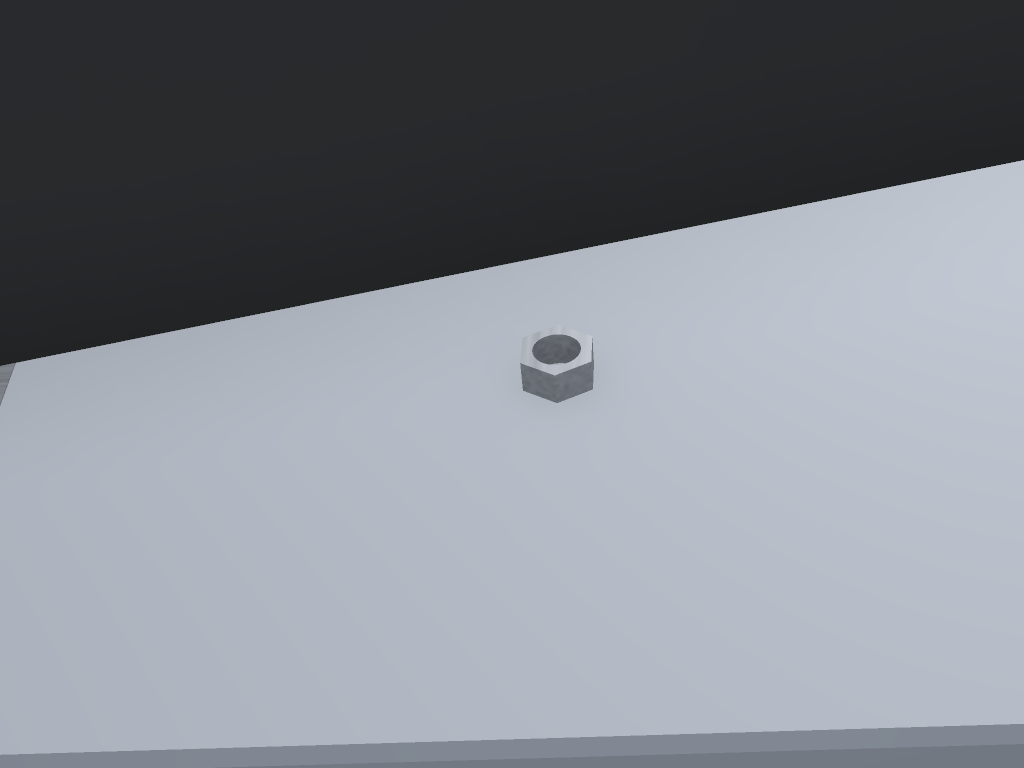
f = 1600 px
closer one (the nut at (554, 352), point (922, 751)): Point (922, 751).
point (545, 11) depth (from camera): 29.2 centimetres.
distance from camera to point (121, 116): 28.5 centimetres.
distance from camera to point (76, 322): 31.0 centimetres.
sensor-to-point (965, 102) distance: 32.6 centimetres.
